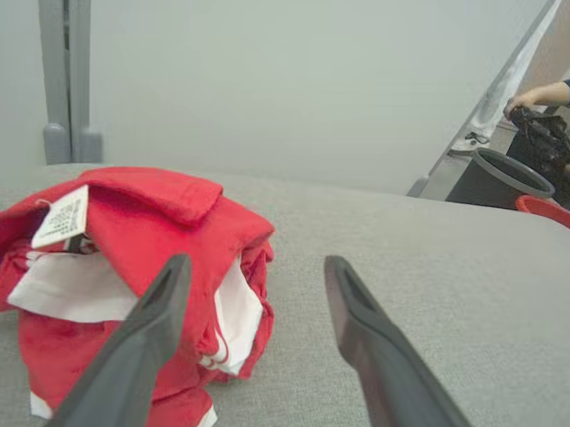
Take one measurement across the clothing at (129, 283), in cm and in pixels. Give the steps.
Real size ≈ 17.3 cm
Edge pixels: (33, 413), (206, 181)
Apparent size = sqrt((206 - 33)^2 + (413 - 181)^2) = 289 px
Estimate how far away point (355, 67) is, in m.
0.730
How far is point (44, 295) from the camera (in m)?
0.180
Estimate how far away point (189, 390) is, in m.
0.189
